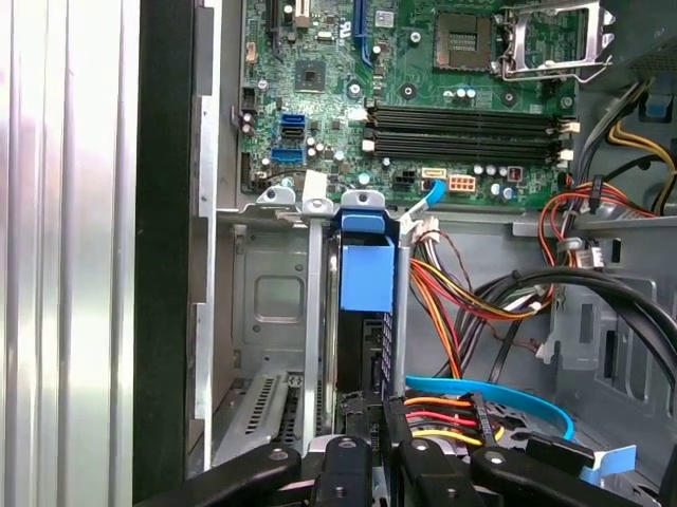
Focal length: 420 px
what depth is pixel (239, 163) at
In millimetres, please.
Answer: 309 mm
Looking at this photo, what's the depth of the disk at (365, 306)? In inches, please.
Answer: 6.7 in
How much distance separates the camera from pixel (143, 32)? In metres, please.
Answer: 0.147 m
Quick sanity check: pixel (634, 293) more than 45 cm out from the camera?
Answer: no
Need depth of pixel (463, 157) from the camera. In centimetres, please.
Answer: 30.5 cm
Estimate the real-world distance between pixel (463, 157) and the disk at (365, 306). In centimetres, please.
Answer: 18.3 cm
